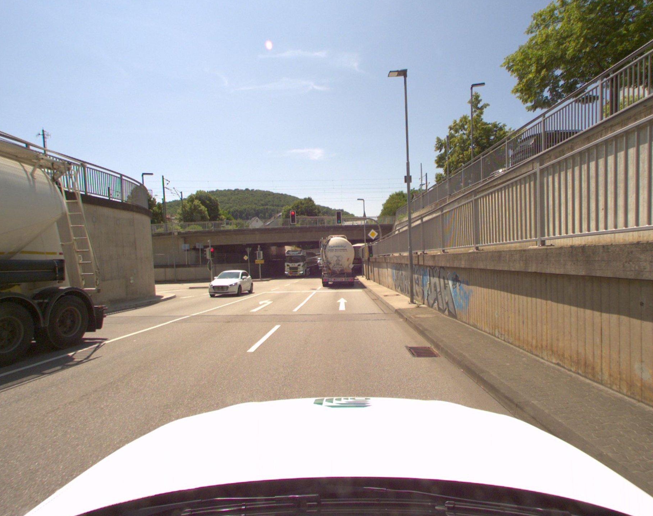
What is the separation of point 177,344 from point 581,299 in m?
7.07

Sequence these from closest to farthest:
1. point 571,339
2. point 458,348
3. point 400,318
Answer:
point 571,339 → point 458,348 → point 400,318

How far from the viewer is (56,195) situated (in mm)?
7071

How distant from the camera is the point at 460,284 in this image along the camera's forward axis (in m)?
8.14

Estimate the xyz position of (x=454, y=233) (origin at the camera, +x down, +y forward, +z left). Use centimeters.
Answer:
(-60, 870, -325)

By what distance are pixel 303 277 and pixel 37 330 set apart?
40.2 m

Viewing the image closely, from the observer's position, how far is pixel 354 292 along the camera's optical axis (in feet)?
70.2

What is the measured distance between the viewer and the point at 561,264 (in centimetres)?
415

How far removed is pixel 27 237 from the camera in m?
6.43

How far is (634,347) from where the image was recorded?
3.25 m

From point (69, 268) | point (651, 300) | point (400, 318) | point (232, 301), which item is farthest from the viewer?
point (232, 301)

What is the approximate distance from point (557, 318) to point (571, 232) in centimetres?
110

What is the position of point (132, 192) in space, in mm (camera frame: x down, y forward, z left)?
(-3161, 17672, 9545)

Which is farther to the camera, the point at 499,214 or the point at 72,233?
the point at 72,233

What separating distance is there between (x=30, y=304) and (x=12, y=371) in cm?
126

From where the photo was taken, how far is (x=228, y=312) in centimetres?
1262

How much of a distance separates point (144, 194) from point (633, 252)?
21419mm

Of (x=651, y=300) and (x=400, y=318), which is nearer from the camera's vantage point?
(x=651, y=300)

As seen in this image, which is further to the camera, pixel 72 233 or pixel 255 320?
pixel 255 320

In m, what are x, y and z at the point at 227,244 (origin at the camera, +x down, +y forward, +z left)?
(-1.73, 47.21, 13.13)

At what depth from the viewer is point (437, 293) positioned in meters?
10.1

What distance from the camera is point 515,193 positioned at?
18.3 feet

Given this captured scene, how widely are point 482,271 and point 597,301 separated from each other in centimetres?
303
